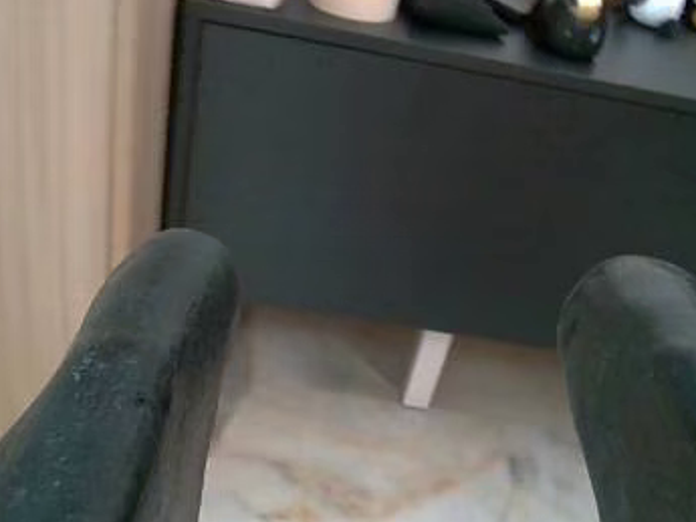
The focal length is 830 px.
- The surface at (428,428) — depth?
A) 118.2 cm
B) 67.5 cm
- A)
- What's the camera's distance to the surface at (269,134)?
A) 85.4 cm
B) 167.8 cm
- A)
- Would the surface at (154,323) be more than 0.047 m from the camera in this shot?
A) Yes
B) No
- A)
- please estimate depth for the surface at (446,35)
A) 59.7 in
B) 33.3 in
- B)
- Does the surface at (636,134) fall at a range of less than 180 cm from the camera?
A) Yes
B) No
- A)
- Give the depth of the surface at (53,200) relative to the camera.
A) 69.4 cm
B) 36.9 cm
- A)
